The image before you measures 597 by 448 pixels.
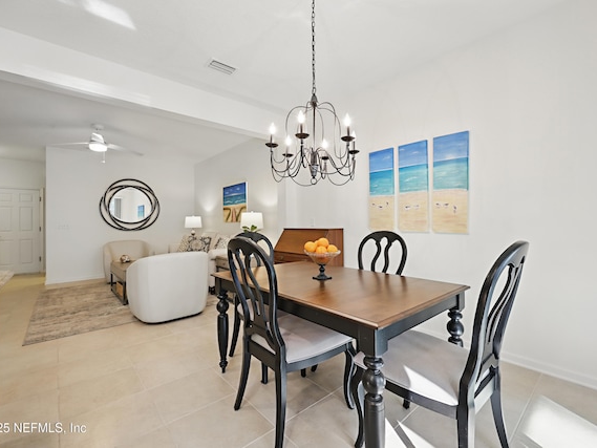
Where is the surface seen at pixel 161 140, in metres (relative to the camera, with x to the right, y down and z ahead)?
(-2.44, -1.50, 5.06)

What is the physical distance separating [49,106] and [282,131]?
2.93 m

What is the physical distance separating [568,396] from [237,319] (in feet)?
7.66

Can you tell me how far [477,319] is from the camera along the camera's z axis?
1.02m

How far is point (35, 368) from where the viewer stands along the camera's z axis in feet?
7.44

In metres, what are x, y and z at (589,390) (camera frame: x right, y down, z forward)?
(1.92, 1.10, 1.79)

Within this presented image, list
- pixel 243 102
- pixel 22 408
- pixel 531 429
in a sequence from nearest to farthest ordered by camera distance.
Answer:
pixel 531 429 < pixel 22 408 < pixel 243 102

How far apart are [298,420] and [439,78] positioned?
2.94 meters

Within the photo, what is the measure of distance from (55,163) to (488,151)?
23.0 ft

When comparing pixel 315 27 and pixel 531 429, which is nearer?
pixel 531 429

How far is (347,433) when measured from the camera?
1.48 metres

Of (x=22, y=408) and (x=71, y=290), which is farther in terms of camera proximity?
(x=71, y=290)

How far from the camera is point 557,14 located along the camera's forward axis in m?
1.94

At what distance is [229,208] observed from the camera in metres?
5.77

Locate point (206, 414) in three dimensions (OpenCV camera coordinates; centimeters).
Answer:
(-55, 114, 168)

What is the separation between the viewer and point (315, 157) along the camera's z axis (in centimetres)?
214

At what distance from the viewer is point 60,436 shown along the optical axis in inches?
61.0

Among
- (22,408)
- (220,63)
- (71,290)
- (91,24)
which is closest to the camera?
(22,408)

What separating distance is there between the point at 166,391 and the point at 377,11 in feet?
10.0

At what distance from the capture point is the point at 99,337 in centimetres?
286

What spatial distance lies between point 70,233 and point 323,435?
628cm

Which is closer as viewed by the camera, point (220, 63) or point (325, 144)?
point (325, 144)

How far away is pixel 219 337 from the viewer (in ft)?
7.00
